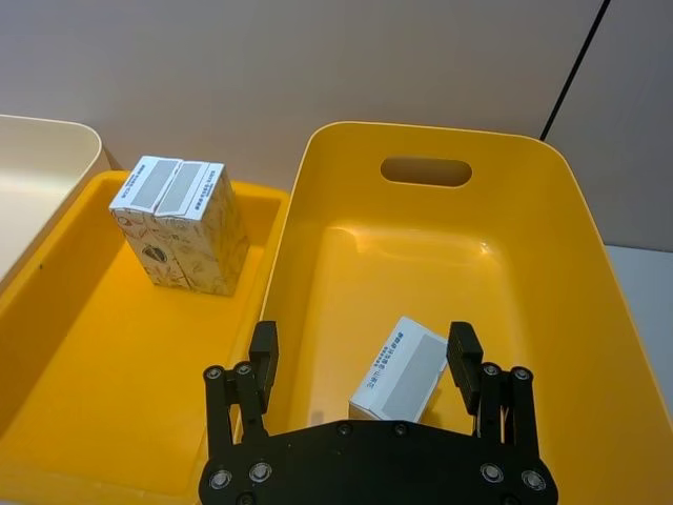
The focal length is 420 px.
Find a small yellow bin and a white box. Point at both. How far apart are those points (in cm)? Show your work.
Small yellow bin: at (437, 226), depth: about 41.1 cm
White box: at (197, 215), depth: about 28.6 cm
Gap in the image plane: about 19.7 cm
Depth gap = 41.1 - 28.6 = 12.5 cm
Distance = sqrt(gap in the image plane^2 + depth gap^2) = sqrt(19.7^2 + 12.5^2) = 23.3 cm
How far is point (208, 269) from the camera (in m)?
0.332
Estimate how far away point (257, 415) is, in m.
0.137
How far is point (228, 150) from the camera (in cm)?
39.7
